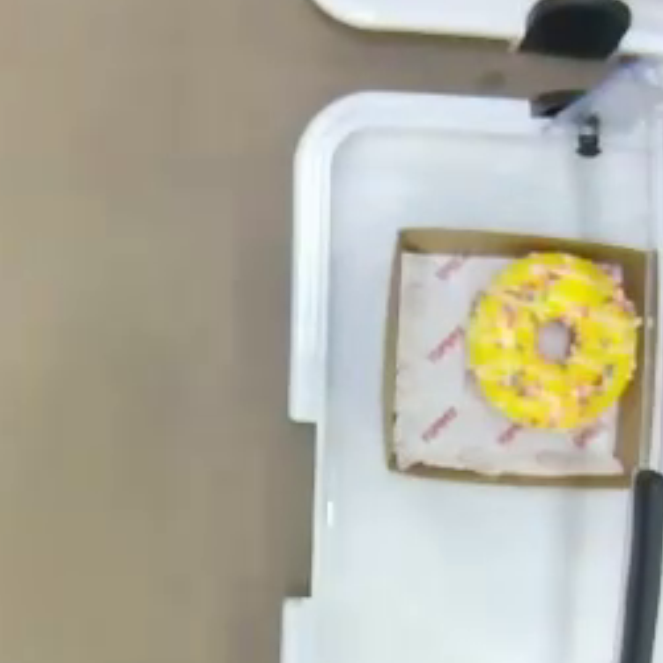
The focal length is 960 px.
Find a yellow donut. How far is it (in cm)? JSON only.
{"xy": [553, 331], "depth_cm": 48.8}
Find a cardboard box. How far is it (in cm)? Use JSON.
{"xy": [463, 244], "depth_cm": 49.1}
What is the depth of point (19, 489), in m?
0.56
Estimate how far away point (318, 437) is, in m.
0.51
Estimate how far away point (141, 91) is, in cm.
52.0
